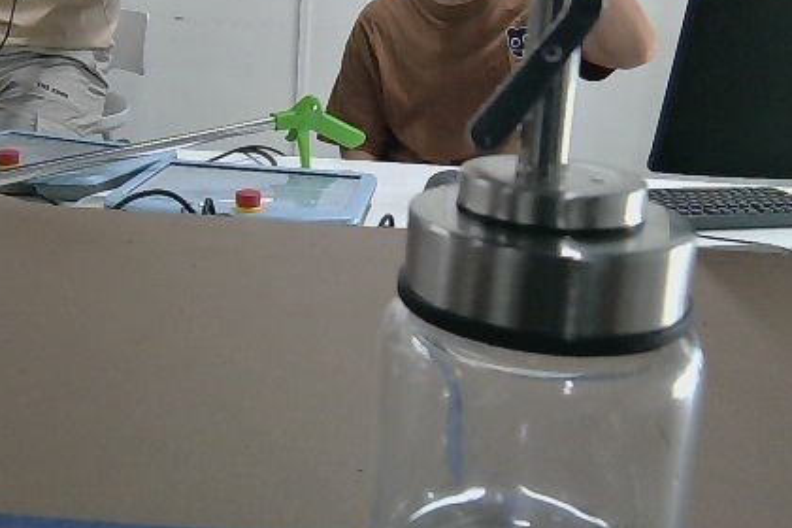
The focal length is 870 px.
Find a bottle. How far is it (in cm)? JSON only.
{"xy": [542, 378], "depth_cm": 13.8}
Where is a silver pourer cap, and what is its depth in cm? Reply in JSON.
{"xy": [545, 255], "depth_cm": 13.6}
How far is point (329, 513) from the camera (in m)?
0.339
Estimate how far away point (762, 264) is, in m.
0.665
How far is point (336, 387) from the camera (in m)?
0.440
